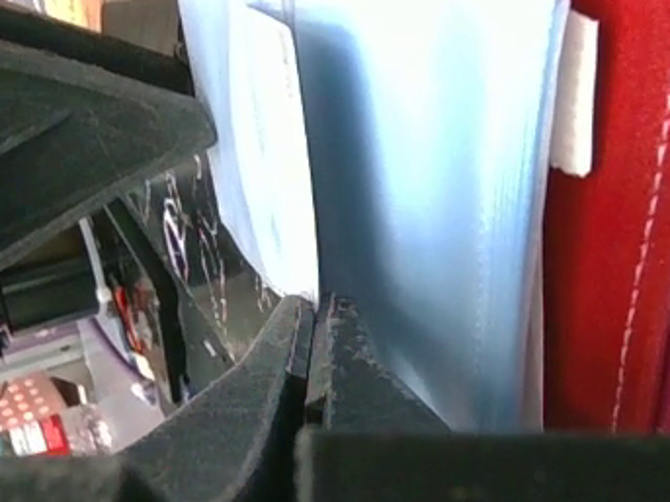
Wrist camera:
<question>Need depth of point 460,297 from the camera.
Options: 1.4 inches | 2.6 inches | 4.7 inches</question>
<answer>4.7 inches</answer>
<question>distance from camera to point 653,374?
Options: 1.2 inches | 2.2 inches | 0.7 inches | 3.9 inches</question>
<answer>3.9 inches</answer>
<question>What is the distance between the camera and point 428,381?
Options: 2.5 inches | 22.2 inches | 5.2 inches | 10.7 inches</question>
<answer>5.2 inches</answer>
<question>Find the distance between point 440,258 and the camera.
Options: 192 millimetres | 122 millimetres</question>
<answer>122 millimetres</answer>
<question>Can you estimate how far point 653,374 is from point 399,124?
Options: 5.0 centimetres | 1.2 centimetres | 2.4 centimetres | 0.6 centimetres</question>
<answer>5.0 centimetres</answer>
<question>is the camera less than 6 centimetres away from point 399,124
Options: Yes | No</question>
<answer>No</answer>
